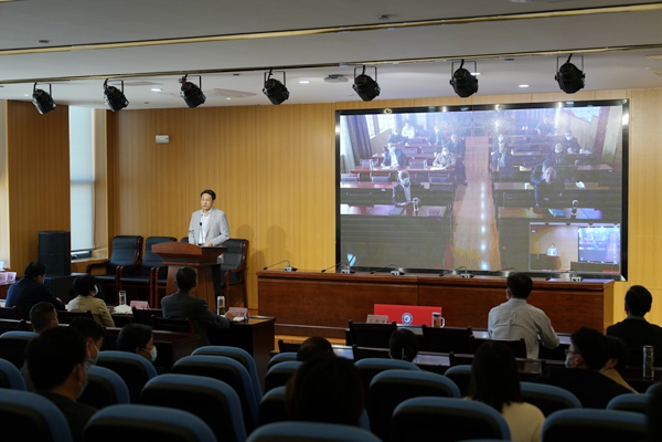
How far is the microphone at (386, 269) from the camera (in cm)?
1218.1
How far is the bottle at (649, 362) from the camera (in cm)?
680.5
